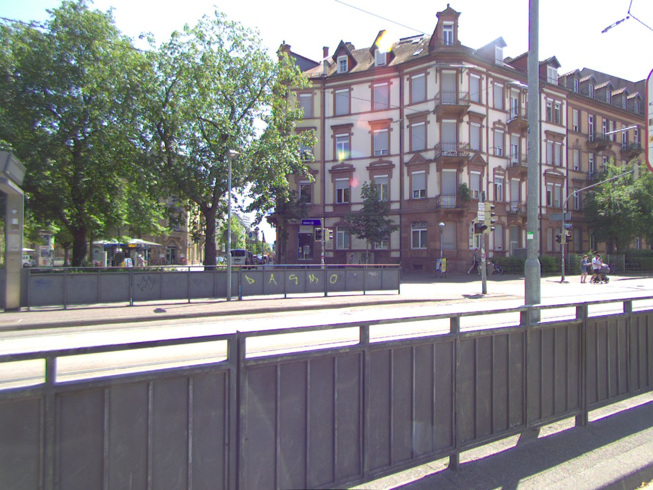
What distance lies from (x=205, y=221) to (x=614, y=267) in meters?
31.8

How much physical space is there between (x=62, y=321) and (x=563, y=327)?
10025mm

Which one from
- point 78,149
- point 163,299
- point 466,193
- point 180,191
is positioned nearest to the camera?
point 163,299

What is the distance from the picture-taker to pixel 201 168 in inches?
791

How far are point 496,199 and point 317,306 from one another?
85.2 feet

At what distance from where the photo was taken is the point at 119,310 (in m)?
8.99

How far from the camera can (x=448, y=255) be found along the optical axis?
30007 mm

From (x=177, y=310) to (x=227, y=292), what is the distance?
7.55 ft

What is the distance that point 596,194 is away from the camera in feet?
109

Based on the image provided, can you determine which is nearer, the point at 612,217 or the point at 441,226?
the point at 441,226

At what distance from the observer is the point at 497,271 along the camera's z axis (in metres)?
29.1

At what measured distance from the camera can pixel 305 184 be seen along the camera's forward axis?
3972cm

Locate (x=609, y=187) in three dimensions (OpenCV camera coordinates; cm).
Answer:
(2416, -469, 3388)

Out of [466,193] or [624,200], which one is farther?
[624,200]

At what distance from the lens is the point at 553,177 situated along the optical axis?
35803 millimetres

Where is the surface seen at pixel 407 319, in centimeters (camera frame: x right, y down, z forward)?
(178, 159, 885)

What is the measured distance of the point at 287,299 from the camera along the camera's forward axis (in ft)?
36.0

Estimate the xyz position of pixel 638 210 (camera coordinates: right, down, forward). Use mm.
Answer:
(26095, -2789, 33237)

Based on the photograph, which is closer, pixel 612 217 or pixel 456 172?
pixel 456 172

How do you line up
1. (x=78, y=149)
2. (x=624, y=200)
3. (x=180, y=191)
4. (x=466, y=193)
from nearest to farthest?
(x=78, y=149)
(x=180, y=191)
(x=466, y=193)
(x=624, y=200)

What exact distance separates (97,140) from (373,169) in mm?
21373

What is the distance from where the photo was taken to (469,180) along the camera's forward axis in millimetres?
30884

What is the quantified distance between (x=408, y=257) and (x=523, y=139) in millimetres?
28363
